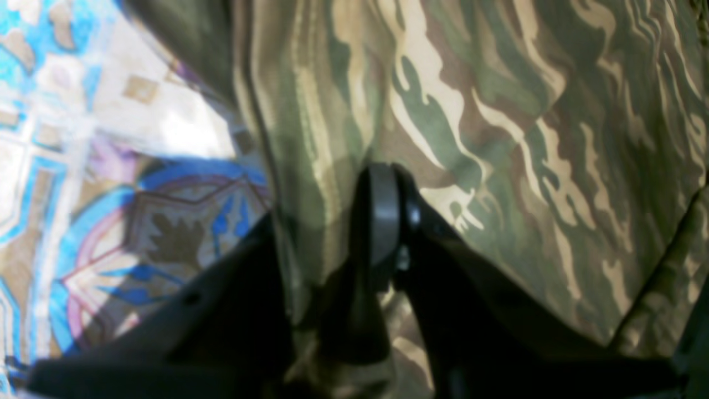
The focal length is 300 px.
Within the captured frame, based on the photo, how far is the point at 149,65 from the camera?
9.0cm

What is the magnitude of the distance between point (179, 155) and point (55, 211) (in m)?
0.04

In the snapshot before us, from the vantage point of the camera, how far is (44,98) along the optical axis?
0.08 meters

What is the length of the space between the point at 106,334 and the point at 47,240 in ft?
0.10

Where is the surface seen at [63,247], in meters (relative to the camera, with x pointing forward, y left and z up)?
(0.085, 0.085, -0.013)

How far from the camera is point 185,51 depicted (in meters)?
0.09

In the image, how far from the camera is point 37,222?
0.08 meters

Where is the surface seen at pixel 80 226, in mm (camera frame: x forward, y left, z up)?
(86, 81, -7)

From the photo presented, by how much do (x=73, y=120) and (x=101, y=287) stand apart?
49mm

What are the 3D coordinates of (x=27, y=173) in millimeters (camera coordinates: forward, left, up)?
(80, 91, 8)

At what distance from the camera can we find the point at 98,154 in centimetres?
8.7

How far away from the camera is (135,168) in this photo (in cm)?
9.0

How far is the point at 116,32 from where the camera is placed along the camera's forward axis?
0.282 feet

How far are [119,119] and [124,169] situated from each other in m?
0.01

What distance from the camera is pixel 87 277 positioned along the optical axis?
0.09 m

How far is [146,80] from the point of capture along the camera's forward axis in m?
0.09

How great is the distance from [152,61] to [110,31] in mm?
12
